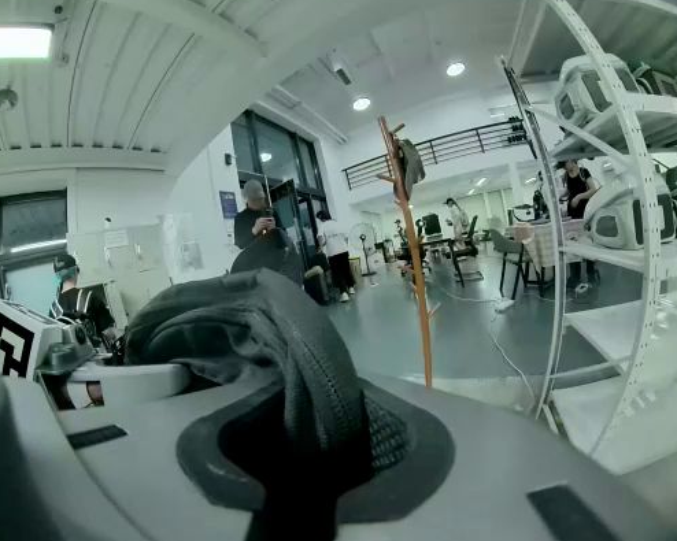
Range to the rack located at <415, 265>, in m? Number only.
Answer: 0.8
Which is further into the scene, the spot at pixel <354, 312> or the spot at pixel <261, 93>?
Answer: spot at pixel <354, 312>
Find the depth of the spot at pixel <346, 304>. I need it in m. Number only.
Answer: 3.4
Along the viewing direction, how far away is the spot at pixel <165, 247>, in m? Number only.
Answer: 1.7
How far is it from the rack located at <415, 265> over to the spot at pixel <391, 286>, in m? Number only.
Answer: 3.2
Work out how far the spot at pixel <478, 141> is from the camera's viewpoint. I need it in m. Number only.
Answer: 4.8
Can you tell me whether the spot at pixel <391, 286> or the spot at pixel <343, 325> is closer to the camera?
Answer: spot at pixel <343, 325>
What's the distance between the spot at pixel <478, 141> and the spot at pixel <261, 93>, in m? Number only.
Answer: 6.3
